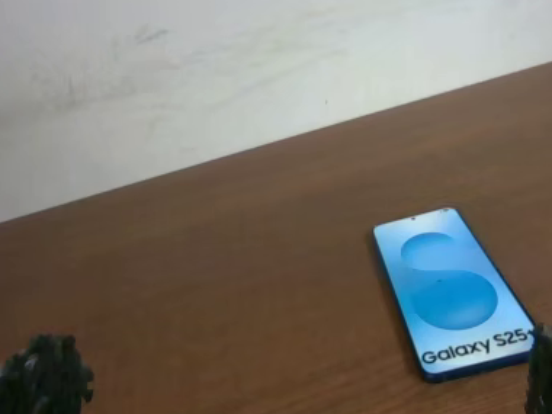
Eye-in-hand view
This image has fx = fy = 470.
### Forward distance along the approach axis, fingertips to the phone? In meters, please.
approx. 0.164 m

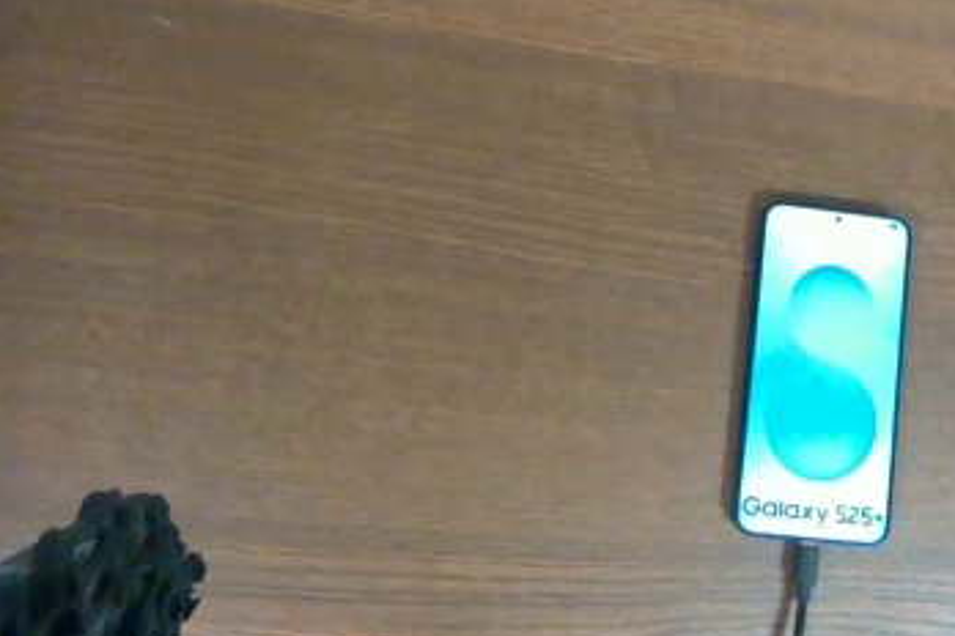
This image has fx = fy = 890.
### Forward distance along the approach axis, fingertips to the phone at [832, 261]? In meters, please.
approx. 0.313 m

